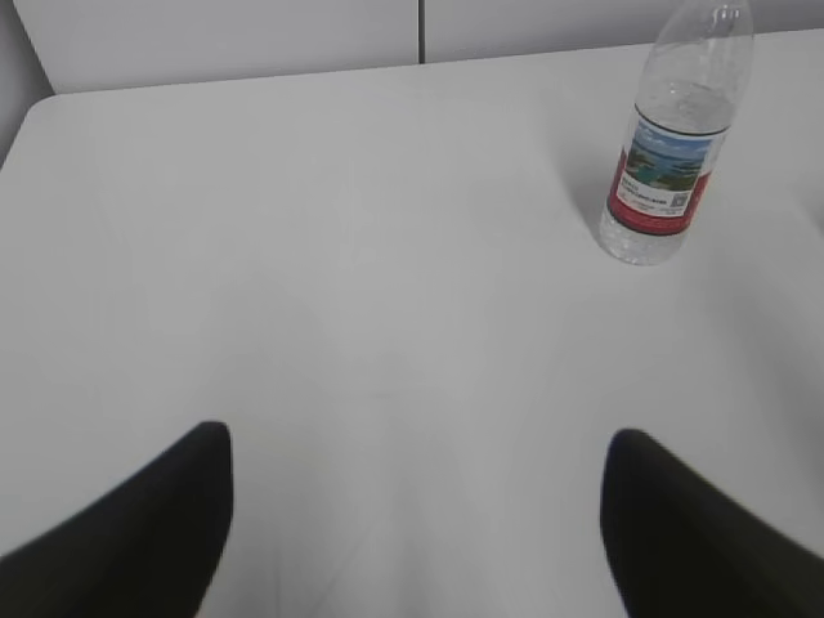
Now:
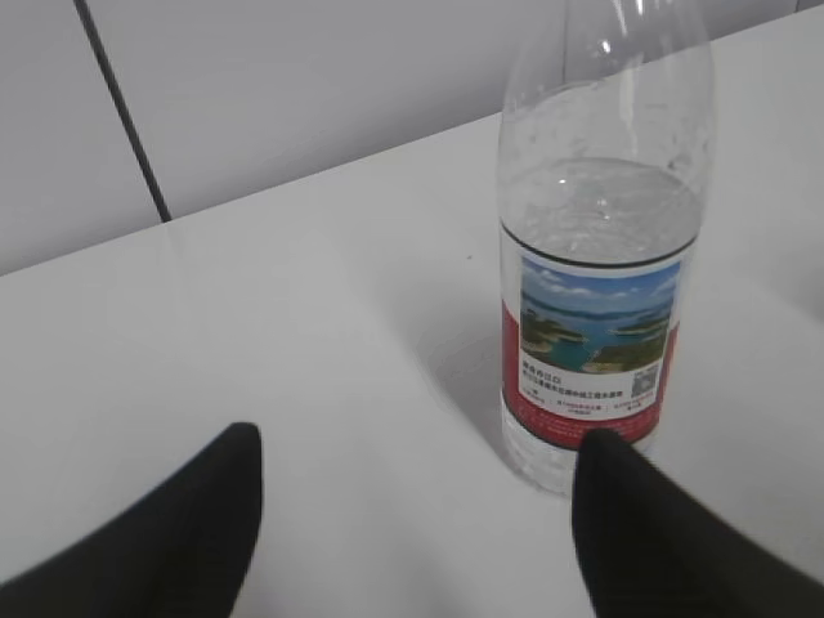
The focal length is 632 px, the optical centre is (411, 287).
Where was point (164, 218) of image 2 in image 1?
[420, 61]
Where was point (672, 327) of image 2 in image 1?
[701, 175]
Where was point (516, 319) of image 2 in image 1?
[626, 154]
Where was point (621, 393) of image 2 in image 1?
[665, 202]
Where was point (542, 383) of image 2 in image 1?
[629, 189]
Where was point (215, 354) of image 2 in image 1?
[447, 149]
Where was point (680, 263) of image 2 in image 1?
[712, 140]
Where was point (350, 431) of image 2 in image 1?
[517, 205]
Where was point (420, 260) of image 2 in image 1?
[581, 127]
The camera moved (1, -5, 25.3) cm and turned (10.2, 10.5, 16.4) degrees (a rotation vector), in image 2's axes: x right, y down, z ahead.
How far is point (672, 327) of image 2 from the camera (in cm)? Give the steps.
In image 1: (701, 175)
Lens distortion: small
Without the rotation = (701, 175) rotated by (-10.2, -10.5, -16.4) degrees = (543, 236)
Shift in x = 543 - 672 = -129 px
Pixels from centre = 543 - 411 = 132 px
Depth = (focal length * move right - pixels from centre * move ahead) / shift = (632 * 1 - 132 * 25.3) / (-129) = (632 - 3339.6) / (-129) = -2707.6 / (-129) = 21.0 cm
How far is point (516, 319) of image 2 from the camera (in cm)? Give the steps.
In image 1: (626, 154)
Lens distortion: small
Without the rotation = (626, 154) rotated by (-10.2, -10.5, -16.4) degrees = (473, 235)
Shift in y = 235 - 319 = -84 px
Pixels from centre = 235 - 287 = -52 px
Depth = (focal length * move down - pixels from centre * move ahead) / shift = (632 * (-5) - (-52) * 25.3) / (-84) = (-3160 - (-1315.6)) / (-84) = -1844.4 / (-84) = 22.0 cm
